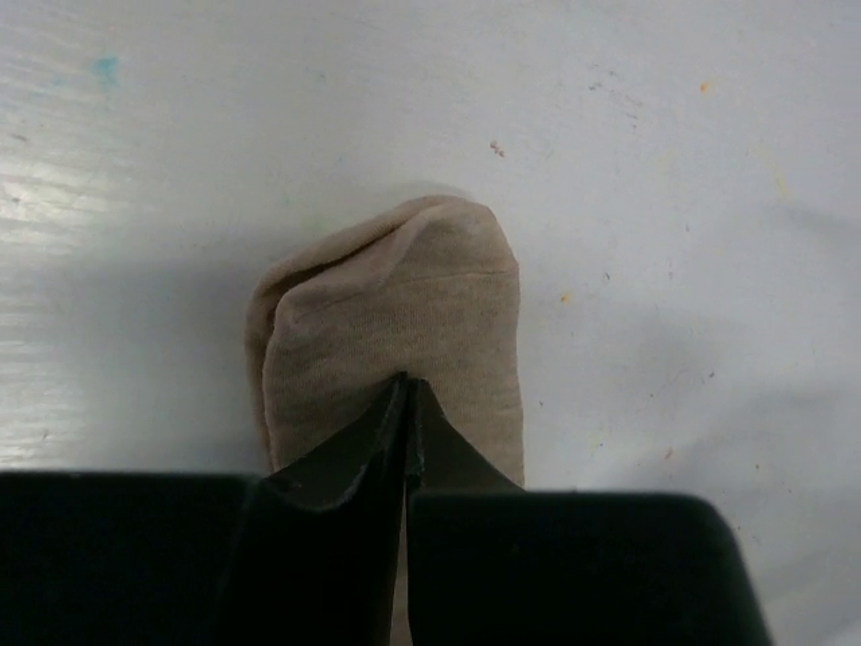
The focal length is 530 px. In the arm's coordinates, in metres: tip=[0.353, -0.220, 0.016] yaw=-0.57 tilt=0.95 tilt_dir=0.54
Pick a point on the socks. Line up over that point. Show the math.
Socks: pixel (390, 310)
Going straight down, the gripper lands at: (397, 385)
Gap right in the picture ≈ -0.006 m
Gap up in the picture ≈ 0.022 m
Picture right, in the arm's axes = (cos(yaw), sin(yaw)) = (cos(-0.57), sin(-0.57)) = (0.842, -0.540)
Picture up, in the arm's axes = (-sin(yaw), cos(yaw)) = (0.540, 0.842)
Move = gap right * picture right + gap up * picture up = -0.006 * (0.842, -0.540) + 0.022 * (0.540, 0.842) = (0.007, 0.022) m
Target = tip + move = (0.353, -0.220) + (0.007, 0.022) = (0.360, -0.198) m
Distance to move = sqrt(0.007^2 + 0.022^2) = 0.023 m
Lined up already (within 0.02 m)? 0.023 >= 0.02, so no
